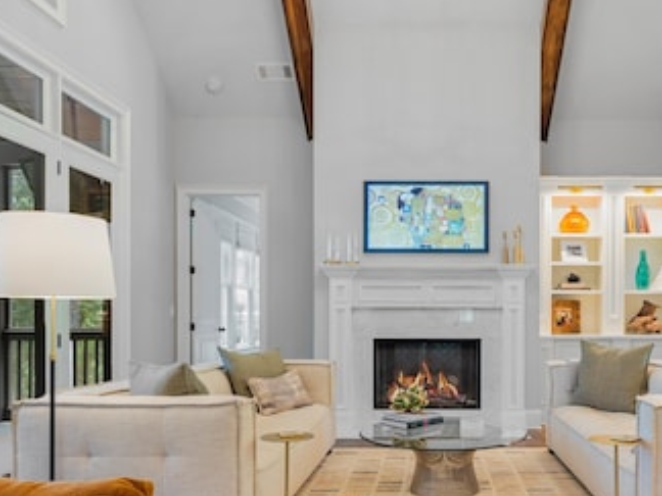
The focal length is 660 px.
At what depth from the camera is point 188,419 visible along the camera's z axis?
2.68 meters

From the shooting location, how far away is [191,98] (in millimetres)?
7023

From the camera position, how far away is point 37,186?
479 cm

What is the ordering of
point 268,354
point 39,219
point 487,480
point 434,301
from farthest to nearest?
1. point 434,301
2. point 268,354
3. point 487,480
4. point 39,219

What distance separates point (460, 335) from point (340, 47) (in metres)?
2.83

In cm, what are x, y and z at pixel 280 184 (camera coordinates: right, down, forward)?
(-47, -62, 701)

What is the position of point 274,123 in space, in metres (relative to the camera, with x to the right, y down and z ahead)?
(-0.52, -1.24, 7.08)

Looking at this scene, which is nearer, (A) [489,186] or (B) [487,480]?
(B) [487,480]

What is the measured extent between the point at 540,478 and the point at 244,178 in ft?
14.5

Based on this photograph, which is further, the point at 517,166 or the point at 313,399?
the point at 517,166

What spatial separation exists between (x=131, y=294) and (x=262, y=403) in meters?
2.35

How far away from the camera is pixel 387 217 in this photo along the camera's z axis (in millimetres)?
6055

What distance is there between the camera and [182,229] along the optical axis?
7.08 m

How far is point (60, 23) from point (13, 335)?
2169 millimetres

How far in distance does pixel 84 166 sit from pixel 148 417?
3137 millimetres

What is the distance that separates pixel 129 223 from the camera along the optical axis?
6.03 meters

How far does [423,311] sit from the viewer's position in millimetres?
5864

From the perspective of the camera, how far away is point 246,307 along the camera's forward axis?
30.8 ft

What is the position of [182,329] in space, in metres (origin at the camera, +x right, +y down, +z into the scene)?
(-1.47, 0.86, 7.05)

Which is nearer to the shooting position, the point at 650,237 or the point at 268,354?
the point at 268,354

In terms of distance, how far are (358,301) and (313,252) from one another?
885mm

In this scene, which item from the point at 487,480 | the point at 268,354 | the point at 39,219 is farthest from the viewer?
the point at 268,354

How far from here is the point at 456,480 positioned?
3635 millimetres
